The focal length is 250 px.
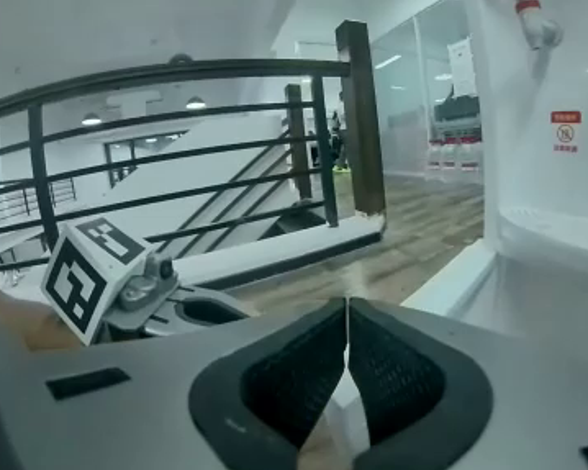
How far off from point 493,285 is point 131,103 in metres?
6.60

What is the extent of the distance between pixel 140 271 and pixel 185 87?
6225mm

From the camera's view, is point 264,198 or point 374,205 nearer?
point 374,205

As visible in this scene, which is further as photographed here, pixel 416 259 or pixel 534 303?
pixel 416 259

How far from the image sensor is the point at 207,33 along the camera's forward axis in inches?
147.02

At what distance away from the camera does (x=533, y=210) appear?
0.20 metres

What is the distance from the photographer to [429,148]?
2.65 m

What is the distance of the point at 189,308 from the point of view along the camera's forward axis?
22.8cm

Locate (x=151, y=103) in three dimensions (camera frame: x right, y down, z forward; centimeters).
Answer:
(-338.3, -276.6, 496.2)

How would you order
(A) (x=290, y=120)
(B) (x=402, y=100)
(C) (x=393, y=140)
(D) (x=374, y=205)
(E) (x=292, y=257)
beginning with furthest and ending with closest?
(C) (x=393, y=140) → (B) (x=402, y=100) → (A) (x=290, y=120) → (D) (x=374, y=205) → (E) (x=292, y=257)

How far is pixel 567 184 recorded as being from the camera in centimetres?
15.2

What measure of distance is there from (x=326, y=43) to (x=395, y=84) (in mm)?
1359

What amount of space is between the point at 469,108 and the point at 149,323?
3.22m

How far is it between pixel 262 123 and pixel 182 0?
2.95 m

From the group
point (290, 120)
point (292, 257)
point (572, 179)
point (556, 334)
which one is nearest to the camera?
point (572, 179)

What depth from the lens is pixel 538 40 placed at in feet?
0.34

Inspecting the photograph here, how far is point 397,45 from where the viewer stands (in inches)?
106.87

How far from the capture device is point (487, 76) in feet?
0.60

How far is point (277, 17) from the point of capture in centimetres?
214.4

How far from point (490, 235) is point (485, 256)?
0.03 metres

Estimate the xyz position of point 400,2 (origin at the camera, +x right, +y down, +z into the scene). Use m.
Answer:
(1.374, -3.266, 2.306)

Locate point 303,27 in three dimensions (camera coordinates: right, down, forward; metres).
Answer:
(0.004, -3.153, 2.997)
